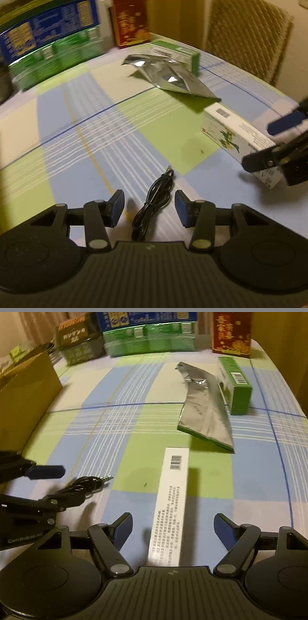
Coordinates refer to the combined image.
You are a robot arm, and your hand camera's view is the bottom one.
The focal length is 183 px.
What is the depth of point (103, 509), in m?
0.21
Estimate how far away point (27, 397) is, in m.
0.28
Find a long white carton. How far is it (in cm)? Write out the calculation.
Pixel: (171, 506)
Edge pixels: (155, 505), (184, 508)
Apparent size = √((184 - 155)² + (508 - 505)²) = 29 px
Actual size ≈ 2.6 cm
Depth = focal length · actual size / apparent size = 183 · 2.6 / 29 = 16.4 cm
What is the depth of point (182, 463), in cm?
18.4
